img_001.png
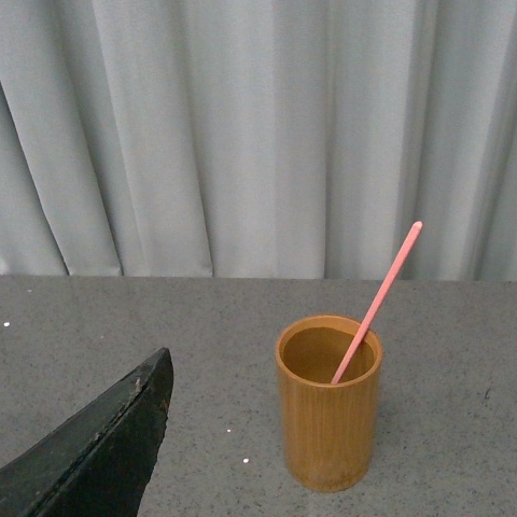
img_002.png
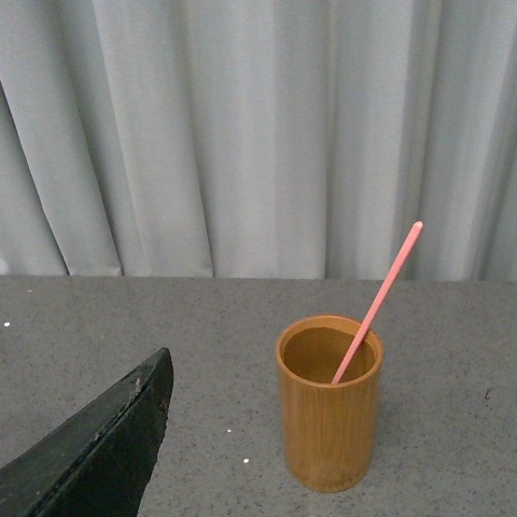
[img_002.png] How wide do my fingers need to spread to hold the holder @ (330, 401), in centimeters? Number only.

7.4

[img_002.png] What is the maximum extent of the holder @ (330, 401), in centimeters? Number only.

14.9

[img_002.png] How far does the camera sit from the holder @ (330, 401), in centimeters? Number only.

30.6

